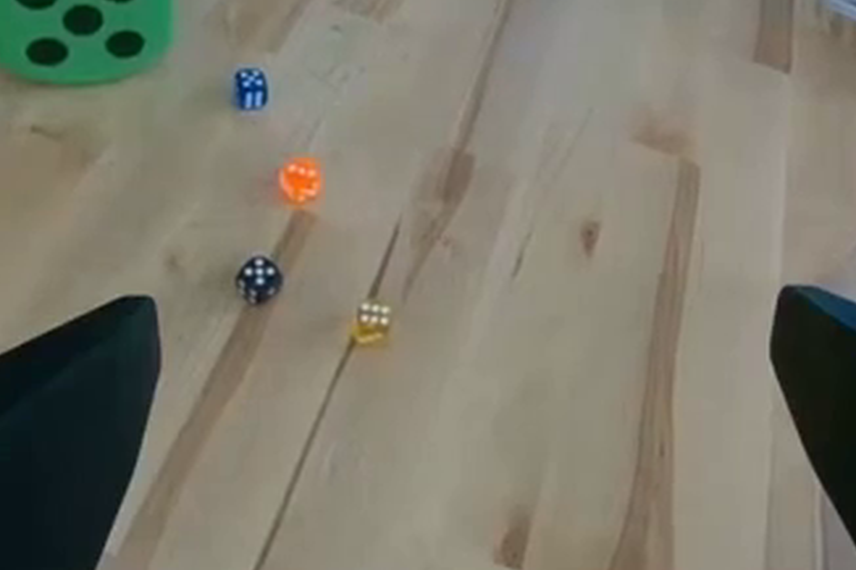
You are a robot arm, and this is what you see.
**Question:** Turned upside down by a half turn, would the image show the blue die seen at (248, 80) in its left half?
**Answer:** no

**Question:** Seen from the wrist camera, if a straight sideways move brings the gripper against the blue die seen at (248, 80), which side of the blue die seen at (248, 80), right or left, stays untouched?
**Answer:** left

